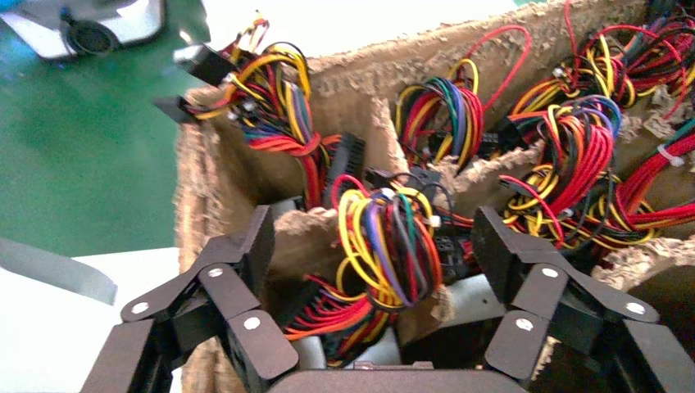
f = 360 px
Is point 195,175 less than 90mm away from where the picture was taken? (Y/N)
N
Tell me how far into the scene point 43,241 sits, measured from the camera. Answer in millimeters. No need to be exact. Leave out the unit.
1253
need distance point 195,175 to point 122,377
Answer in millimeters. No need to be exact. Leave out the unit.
142
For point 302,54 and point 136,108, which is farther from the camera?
point 136,108
